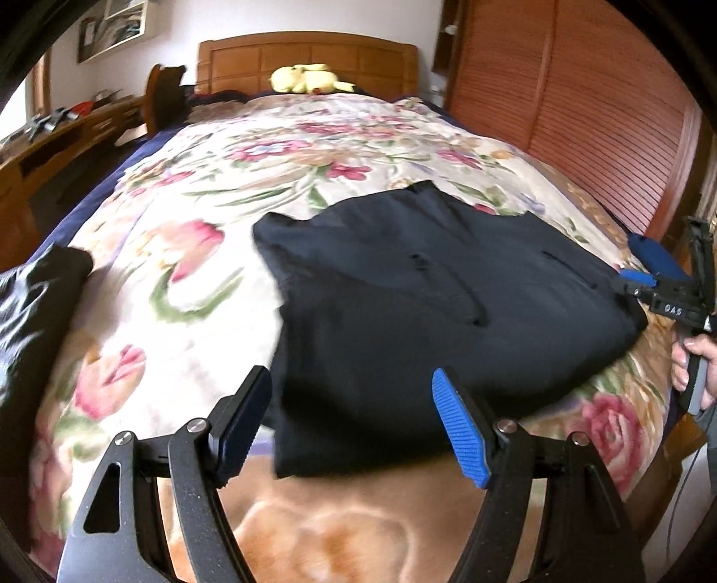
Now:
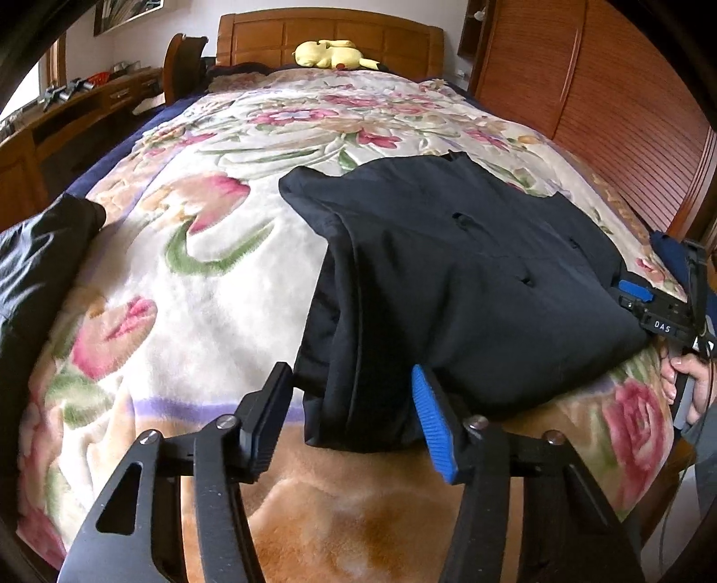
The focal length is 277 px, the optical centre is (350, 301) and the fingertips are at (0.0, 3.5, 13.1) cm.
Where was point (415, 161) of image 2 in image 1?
[380, 199]
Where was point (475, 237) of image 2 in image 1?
[431, 277]
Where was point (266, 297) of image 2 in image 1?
[240, 344]
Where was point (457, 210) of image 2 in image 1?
[416, 249]
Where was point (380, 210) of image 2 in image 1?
[340, 259]
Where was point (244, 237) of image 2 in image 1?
[220, 285]
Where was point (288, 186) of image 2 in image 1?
[259, 234]
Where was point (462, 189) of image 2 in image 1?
[424, 224]
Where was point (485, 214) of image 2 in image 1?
[445, 248]
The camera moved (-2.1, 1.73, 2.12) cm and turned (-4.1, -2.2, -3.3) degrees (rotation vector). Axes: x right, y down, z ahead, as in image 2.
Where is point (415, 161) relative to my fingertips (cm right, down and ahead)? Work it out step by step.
Match in image 1: (380, 199)
Lens distortion: too large to triangulate
Depth ≈ 27.4 cm
Right of the camera ≈ 7.2 cm
Down from the camera ≈ -15.5 cm
From the fingertips = (right, down, depth) - fingertips = (7.2, -15.5, 27.4) - (0.0, 3.5, 13.1) = (7.2, -19.0, 14.3) cm
Between the fingers? no
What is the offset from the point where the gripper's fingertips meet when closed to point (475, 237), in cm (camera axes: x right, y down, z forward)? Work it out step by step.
Match in image 1: (431, 277)
Lens distortion: too large to triangulate
Depth ≈ 18.6 cm
Right of the camera ≈ 9.2 cm
Down from the camera ≈ -4.7 cm
From the fingertips = (right, down, depth) - fingertips = (9.2, -4.7, 18.6) - (0.0, 3.5, 13.1) = (9.2, -8.2, 5.5) cm
Between the fingers? no
